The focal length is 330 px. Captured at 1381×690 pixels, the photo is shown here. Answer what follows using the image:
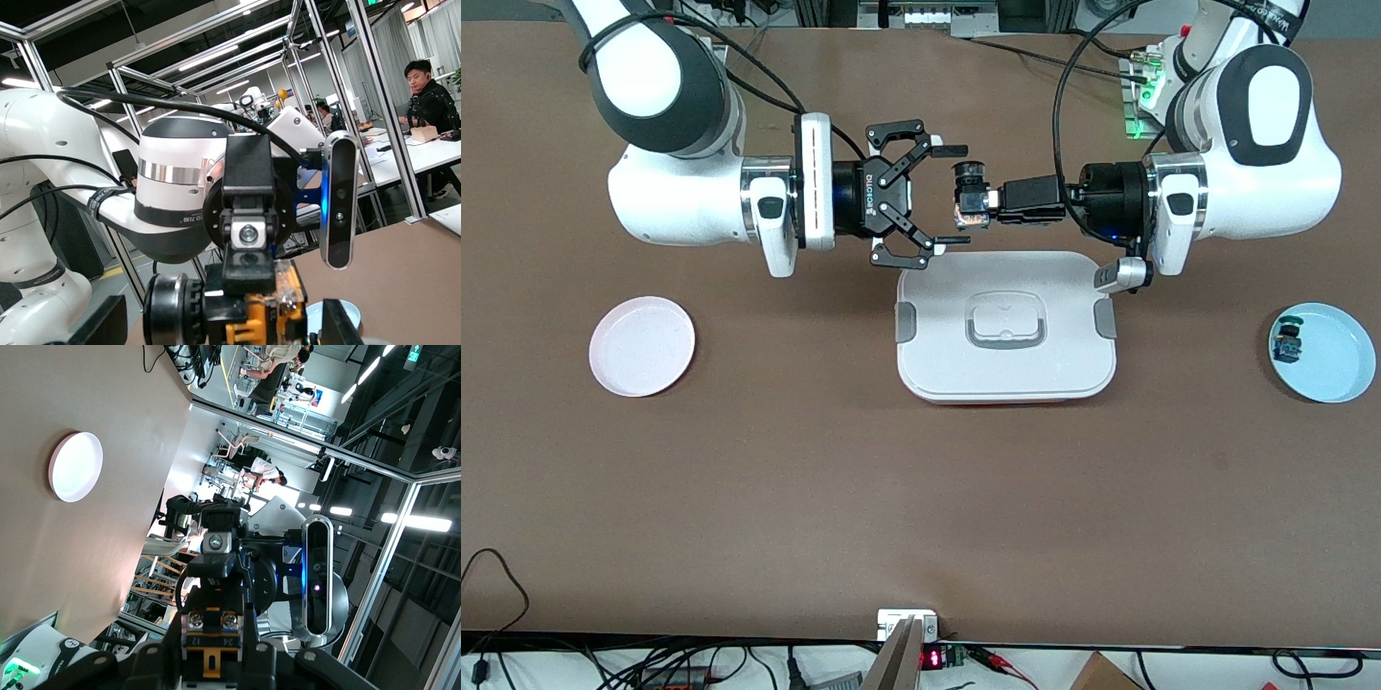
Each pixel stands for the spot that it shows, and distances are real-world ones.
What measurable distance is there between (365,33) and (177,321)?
1.165 m

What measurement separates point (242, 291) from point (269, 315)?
21 mm

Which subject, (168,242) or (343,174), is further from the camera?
(168,242)

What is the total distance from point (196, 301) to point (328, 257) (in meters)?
0.148

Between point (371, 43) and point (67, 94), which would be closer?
point (67, 94)

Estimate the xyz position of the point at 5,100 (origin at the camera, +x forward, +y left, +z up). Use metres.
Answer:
(0.495, 0.321, 0.103)

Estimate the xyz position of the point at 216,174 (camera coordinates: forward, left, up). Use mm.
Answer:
(311, 13, -2)

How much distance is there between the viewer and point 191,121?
0.331 meters

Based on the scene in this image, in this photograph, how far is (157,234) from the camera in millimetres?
363

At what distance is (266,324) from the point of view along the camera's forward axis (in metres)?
0.190

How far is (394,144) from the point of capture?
46.19 inches

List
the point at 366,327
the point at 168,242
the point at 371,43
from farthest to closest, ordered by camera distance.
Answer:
1. the point at 371,43
2. the point at 366,327
3. the point at 168,242

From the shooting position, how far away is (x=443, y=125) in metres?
2.406

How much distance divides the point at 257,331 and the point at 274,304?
0.059ft

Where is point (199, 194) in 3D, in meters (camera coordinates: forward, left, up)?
(0.337, 0.031, -0.022)

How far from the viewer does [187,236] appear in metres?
0.362

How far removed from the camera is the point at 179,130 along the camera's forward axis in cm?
32.8

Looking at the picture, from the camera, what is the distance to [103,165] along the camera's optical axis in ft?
1.641

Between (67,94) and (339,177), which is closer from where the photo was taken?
(339,177)

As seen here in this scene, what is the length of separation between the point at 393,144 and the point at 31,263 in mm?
1140

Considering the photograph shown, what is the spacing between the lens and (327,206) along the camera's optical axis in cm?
29.4

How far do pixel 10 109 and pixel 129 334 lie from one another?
3.329 feet

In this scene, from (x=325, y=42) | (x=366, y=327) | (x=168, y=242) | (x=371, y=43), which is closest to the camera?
(x=168, y=242)
